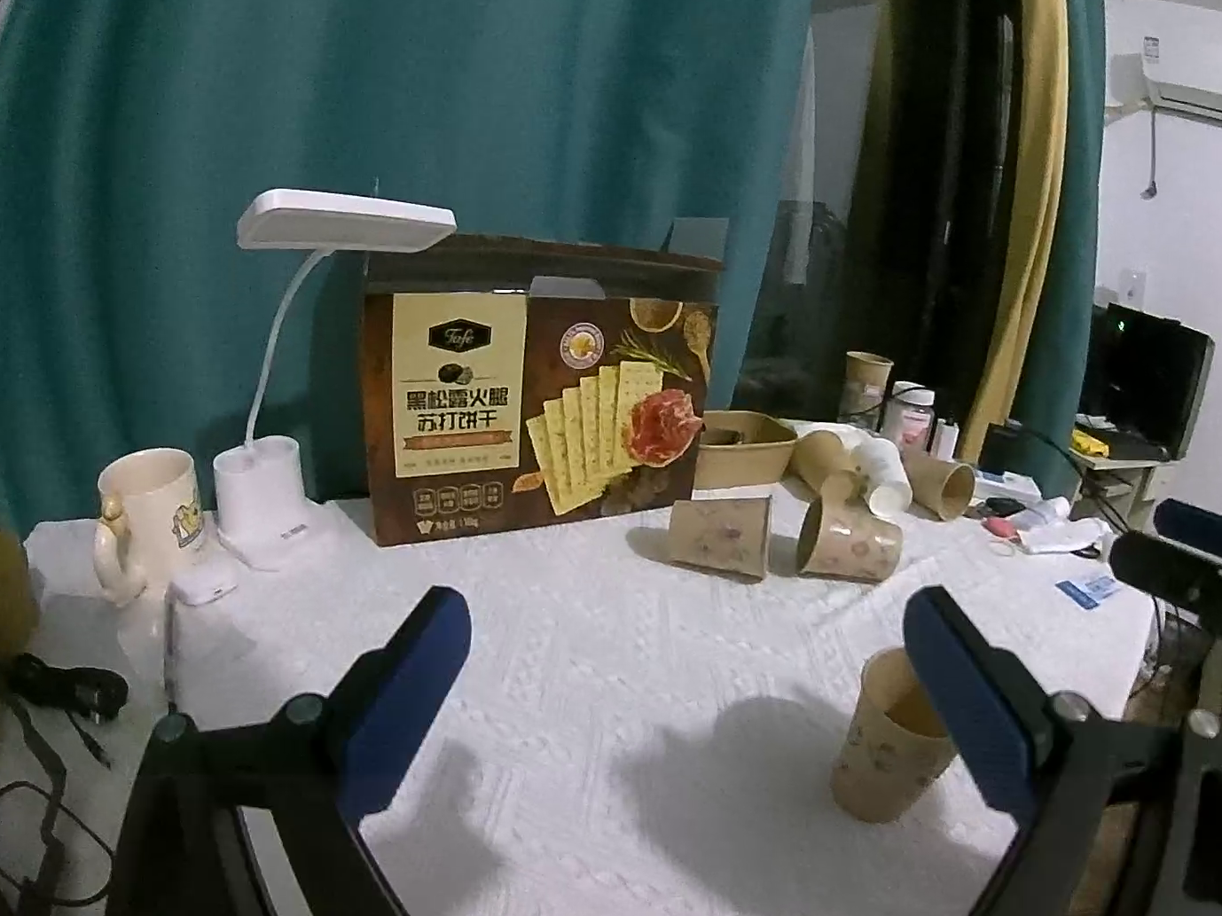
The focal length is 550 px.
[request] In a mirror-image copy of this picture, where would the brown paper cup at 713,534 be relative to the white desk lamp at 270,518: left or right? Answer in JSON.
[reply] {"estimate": "left"}
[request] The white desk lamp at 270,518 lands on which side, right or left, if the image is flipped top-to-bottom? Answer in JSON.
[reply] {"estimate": "left"}
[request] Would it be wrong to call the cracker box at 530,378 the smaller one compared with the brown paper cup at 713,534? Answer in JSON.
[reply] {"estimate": "yes"}
